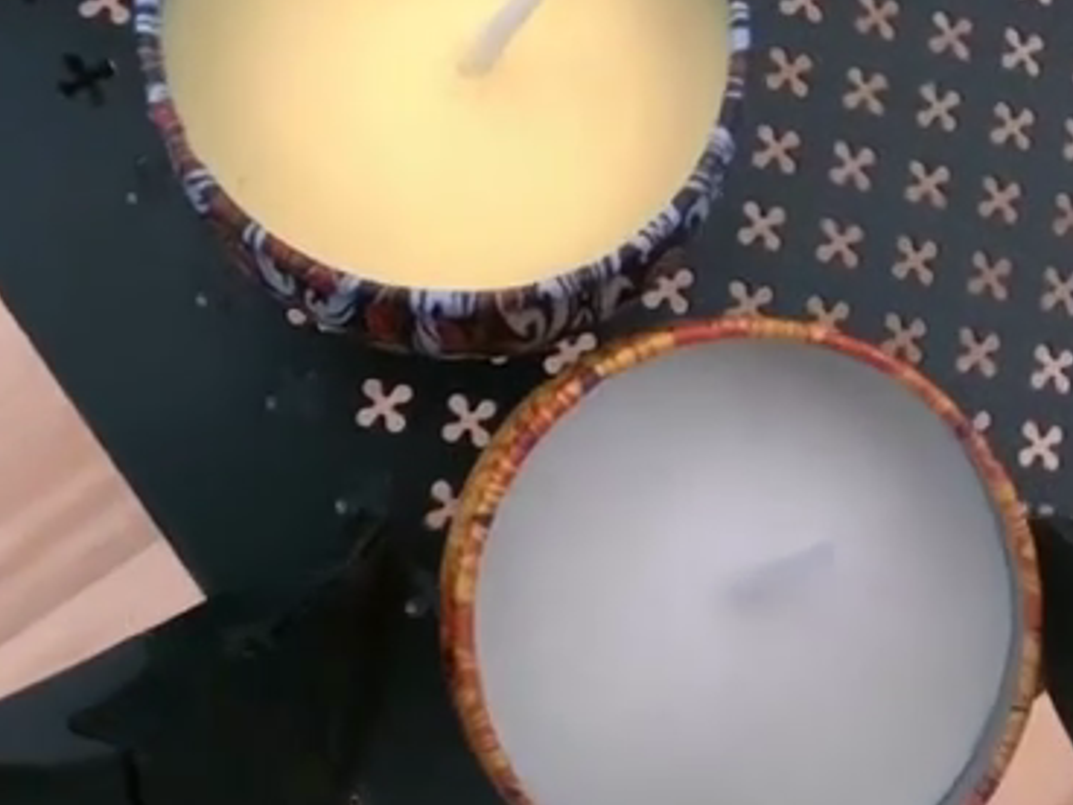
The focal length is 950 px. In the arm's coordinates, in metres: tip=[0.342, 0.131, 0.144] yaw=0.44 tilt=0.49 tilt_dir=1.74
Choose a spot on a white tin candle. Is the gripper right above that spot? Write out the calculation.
White tin candle: at (744, 608)
Spot straight below the gripper: (722, 564)
Error right in the image ≈ 0.000 m
Error up in the image ≈ -0.004 m
Image right, in the arm's axes = (cos(yaw), sin(yaw)) = (cos(0.44), sin(0.44)) = (0.905, 0.426)
Image up, in the arm's axes = (-sin(yaw), cos(yaw)) = (-0.426, 0.905)
Move = error right × image right + error up × image up = 0.000 × (0.905, 0.426) + (-0.004) × (-0.426, 0.905) = (0.002, -0.004) m
Target = tip + move = (0.342, 0.131) + (0.002, -0.004) = (0.344, 0.127) m
Distance to move = √(0.002² + (-0.004)²) = 0.004 m
Lined up (within 0.02 m)? 0.004 < 0.02, so yes
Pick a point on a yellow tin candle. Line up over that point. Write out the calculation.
Yellow tin candle: at (447, 53)
Spot straight below the gripper: (722, 564)
Error right in the image ≈ -0.031 m
Error up in the image ≈ 0.051 m
Image right, in the arm's axes = (cos(yaw), sin(yaw)) = (cos(0.44), sin(0.44)) = (0.905, 0.426)
Image up, in the arm's axes = (-sin(yaw), cos(yaw)) = (-0.426, 0.905)
Move = error right × image right + error up × image up = -0.031 × (0.905, 0.426) + 0.051 × (-0.426, 0.905) = (-0.050, 0.033) m
Target = tip + move = (0.342, 0.131) + (-0.050, 0.033) = (0.292, 0.164) m
Distance to move = √((-0.050)² + 0.033²) = 0.060 m
Lined up before the move (within 0.02 m)? 0.060 ≥ 0.02, so no
